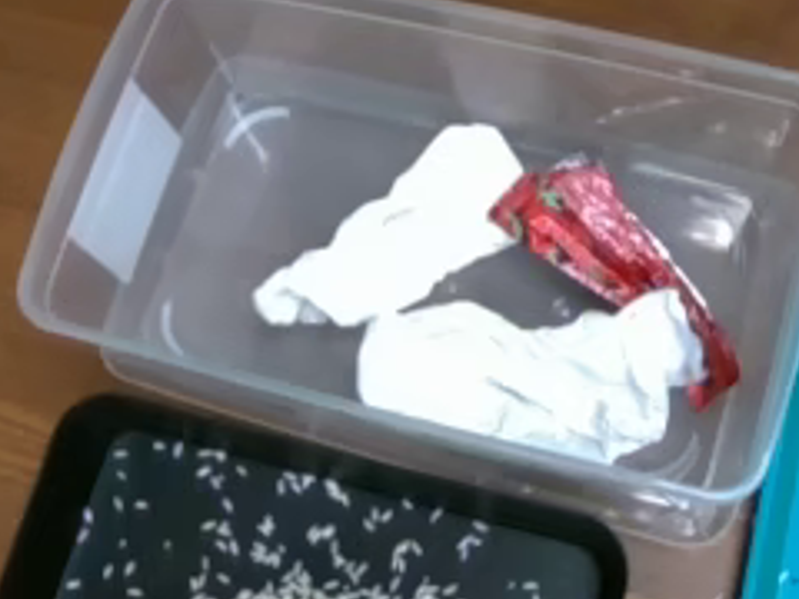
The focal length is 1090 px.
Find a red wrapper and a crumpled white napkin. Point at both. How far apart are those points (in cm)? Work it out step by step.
Red wrapper: at (600, 247), depth: about 51.2 cm
Crumpled white napkin: at (501, 374), depth: about 50.7 cm
Difference in the image plane: about 7.6 cm
Depth difference = 51.2 - 50.7 = 0.5 cm
Distance = sqrt(difference in the image plane^2 + depth difference^2) = sqrt(7.6^2 + 0.5^2) = 7.6 cm
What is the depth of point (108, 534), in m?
0.521
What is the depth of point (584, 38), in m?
0.464
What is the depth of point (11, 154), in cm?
59.1
